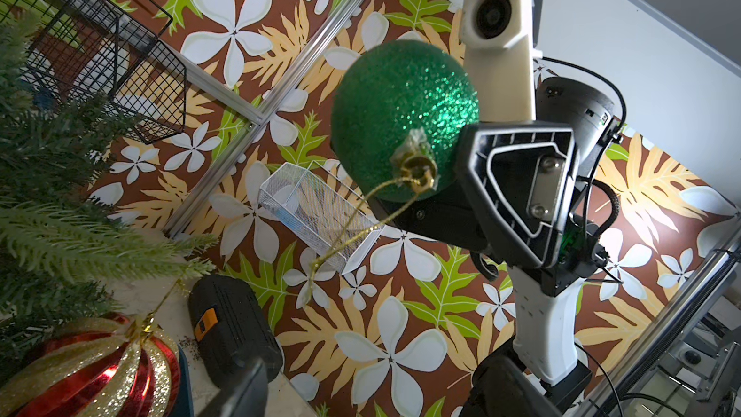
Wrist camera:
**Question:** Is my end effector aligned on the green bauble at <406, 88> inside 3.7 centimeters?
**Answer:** nope

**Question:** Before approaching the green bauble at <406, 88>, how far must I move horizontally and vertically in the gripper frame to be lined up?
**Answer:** right: 0.9 centimeters / up: 7.1 centimeters

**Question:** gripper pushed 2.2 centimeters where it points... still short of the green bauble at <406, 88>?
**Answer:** yep

